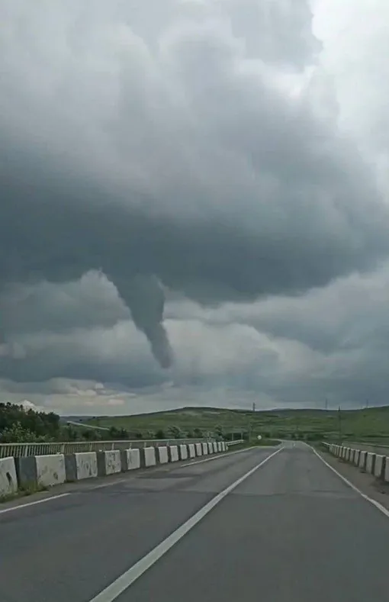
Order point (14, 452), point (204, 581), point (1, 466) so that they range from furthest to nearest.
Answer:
1. point (14, 452)
2. point (1, 466)
3. point (204, 581)

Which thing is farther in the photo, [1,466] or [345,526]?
[1,466]

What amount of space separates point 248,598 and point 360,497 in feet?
53.1

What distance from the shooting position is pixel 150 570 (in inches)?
437

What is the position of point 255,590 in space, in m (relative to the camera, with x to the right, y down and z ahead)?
(0.68, 3.23, 9.84)

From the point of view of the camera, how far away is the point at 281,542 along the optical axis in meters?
14.0

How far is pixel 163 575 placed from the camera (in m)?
10.7

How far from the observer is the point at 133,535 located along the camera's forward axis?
14.6m

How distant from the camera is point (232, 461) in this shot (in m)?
53.2

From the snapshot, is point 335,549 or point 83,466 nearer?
point 335,549

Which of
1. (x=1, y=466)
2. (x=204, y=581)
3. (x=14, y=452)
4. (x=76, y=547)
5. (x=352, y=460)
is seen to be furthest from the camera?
(x=352, y=460)

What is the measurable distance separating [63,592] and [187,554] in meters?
3.29

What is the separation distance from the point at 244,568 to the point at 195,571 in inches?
28.8

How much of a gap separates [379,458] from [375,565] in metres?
27.0

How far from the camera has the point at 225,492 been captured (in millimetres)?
25047

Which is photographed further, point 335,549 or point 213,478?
point 213,478

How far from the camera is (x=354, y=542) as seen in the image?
1443cm

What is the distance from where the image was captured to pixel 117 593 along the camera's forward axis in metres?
9.48

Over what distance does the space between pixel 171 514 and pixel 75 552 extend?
600 centimetres

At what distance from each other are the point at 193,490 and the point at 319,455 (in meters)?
52.2

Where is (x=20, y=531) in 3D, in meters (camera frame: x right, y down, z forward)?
(-2.98, 3.95, 15.12)

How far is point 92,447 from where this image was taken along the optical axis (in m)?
40.5

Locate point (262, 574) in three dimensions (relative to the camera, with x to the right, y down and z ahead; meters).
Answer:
(0.84, 3.38, 10.86)
